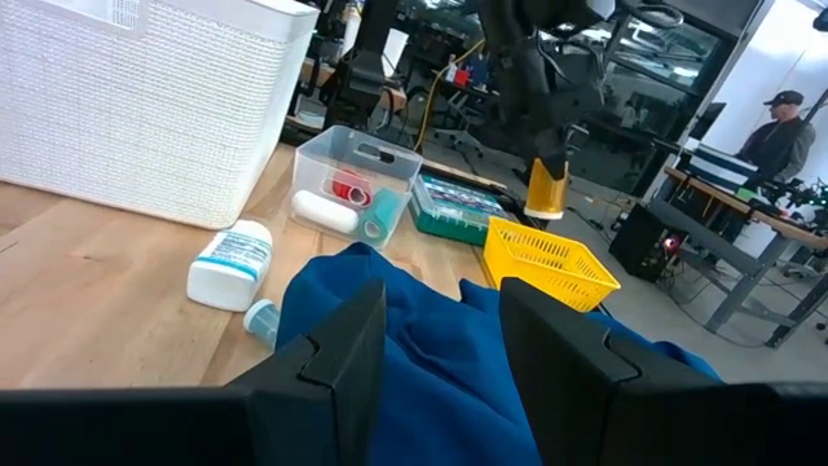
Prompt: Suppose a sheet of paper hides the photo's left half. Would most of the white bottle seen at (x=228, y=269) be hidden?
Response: yes

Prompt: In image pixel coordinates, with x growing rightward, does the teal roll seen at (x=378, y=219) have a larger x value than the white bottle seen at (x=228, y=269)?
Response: yes

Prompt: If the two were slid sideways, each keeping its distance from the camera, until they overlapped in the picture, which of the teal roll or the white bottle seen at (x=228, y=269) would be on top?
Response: the white bottle

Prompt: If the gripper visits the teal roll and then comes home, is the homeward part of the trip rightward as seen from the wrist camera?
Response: yes

